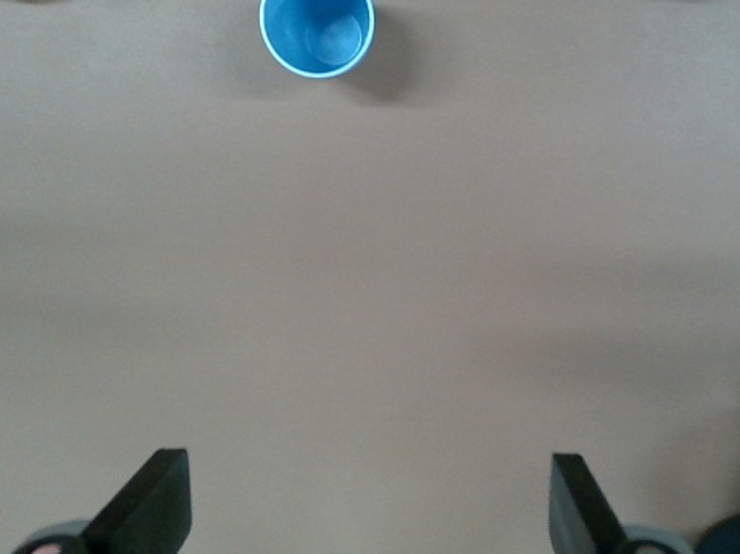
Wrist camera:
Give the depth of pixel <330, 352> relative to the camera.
Roughly 59.7cm.
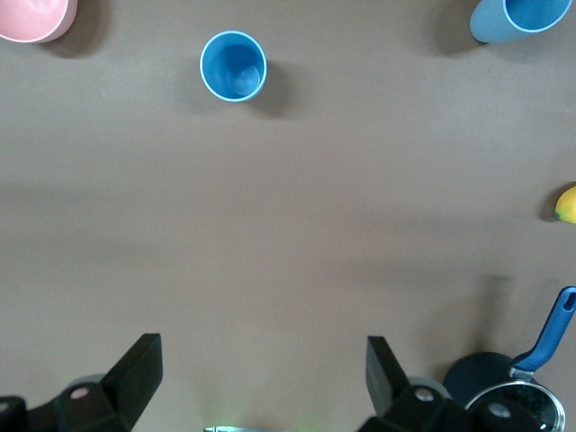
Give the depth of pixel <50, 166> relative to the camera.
Roughly 54.8cm.
